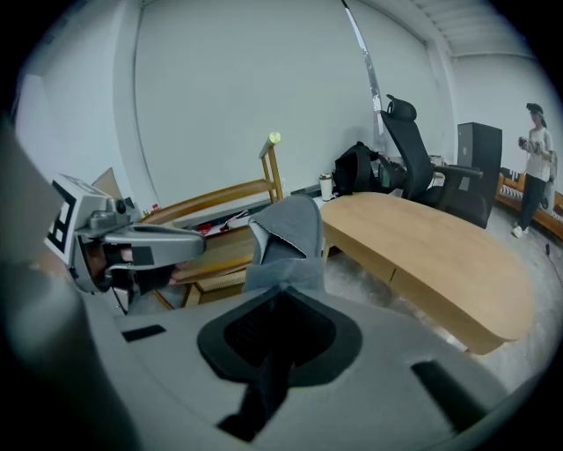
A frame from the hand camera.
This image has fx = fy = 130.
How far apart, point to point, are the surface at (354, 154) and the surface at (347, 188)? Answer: approx. 22.2 cm
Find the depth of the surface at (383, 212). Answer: approx. 54.1 cm
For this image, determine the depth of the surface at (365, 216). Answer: approx. 55.4 cm
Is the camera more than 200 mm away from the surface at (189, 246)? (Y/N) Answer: N
